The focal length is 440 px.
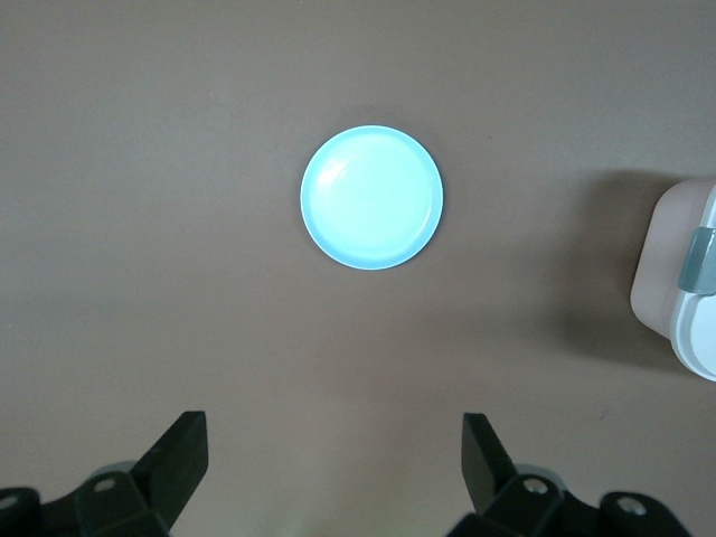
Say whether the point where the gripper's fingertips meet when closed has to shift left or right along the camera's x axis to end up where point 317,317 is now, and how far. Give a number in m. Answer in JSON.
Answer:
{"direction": "left", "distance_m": 0.052}

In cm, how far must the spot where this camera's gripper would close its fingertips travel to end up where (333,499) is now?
57.0

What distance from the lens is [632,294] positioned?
559 millimetres

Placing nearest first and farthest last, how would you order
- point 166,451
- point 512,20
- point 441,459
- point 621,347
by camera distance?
point 166,451 < point 512,20 < point 621,347 < point 441,459

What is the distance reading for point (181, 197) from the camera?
59.6 cm

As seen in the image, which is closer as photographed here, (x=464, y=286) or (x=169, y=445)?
(x=169, y=445)

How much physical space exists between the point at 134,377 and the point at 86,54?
17.90 inches

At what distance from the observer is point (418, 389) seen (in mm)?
621

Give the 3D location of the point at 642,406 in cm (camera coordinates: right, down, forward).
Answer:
(39.5, 18.8, 60.4)

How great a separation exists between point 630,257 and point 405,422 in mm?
382

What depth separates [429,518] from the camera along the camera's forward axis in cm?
65.3

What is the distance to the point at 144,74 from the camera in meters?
0.57

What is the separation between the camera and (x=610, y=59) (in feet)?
1.75

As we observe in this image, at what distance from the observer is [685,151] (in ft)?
1.79

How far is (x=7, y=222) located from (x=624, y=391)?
0.91 metres

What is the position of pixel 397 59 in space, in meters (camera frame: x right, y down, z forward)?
(0.046, -0.272, 0.550)

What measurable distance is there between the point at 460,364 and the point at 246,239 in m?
0.35

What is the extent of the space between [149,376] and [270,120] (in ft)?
1.35

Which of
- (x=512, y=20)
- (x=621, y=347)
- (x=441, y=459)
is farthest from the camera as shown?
(x=441, y=459)

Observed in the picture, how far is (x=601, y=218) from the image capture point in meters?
0.57

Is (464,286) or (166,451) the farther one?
(464,286)

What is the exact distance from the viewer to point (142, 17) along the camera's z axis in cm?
56.1

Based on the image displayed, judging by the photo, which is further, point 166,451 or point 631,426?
point 631,426

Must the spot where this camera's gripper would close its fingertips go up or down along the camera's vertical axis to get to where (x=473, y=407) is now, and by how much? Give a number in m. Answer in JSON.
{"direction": "down", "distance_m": 0.131}

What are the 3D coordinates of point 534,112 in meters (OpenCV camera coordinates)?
(0.220, -0.205, 0.550)

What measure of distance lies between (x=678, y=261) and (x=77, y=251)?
76.7 cm

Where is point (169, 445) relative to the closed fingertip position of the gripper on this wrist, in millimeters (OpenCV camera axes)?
(-45, -12, -40)
